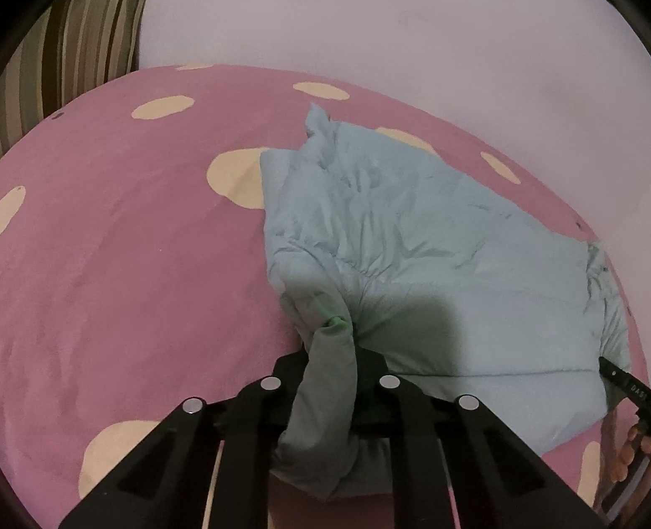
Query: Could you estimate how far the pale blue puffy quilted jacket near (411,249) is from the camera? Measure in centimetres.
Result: Around 17.5 centimetres.
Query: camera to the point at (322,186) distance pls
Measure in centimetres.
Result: About 17.1 centimetres.
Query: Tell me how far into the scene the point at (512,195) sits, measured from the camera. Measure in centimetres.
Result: Depth: 34.8 centimetres.
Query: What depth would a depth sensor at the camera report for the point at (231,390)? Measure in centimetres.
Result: 10.6 centimetres, roughly.
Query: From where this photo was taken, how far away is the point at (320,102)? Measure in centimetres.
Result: I'd say 36.3 centimetres.
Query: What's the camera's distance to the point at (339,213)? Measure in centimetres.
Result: 16.5 centimetres, roughly.
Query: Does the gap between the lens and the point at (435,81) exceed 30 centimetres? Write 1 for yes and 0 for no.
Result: 1
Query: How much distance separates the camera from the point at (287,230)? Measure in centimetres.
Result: I'd say 14.6 centimetres.
